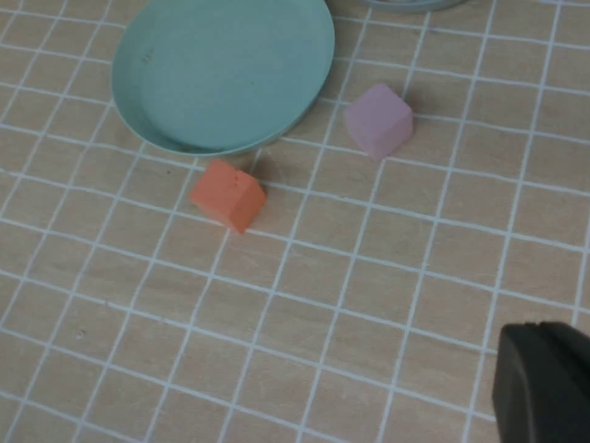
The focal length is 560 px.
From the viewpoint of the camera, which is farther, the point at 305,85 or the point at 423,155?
the point at 305,85

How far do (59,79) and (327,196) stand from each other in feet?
0.898

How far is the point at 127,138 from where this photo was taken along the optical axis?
0.464 m

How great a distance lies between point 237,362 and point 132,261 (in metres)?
0.114

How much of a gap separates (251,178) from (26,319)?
19.8cm

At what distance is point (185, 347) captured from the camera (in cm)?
38.4

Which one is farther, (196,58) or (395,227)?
(196,58)

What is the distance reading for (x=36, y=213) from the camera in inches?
17.88

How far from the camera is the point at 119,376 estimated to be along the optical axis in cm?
38.7

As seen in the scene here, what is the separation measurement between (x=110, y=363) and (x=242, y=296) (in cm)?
10.2

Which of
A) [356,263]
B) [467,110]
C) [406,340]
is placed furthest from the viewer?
[467,110]

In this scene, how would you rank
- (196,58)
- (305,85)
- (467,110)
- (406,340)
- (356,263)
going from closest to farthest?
(406,340) → (356,263) → (467,110) → (305,85) → (196,58)

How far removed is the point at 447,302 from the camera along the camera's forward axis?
0.359m

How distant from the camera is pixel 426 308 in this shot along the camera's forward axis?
14.20 inches

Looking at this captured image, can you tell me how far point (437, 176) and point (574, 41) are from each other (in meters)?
0.149

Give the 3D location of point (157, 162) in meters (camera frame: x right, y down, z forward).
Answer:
(-0.110, -0.047, 0.449)

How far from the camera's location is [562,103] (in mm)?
397

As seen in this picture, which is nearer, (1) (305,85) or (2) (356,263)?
(2) (356,263)

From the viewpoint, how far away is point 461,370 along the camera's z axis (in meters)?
0.341

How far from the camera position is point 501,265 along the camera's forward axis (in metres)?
0.361

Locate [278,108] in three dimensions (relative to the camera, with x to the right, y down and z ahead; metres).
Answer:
(-0.013, -0.089, 0.441)

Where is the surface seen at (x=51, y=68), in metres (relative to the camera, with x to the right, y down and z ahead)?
(-0.217, -0.137, 0.512)

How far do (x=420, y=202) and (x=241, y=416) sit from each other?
18.8 cm
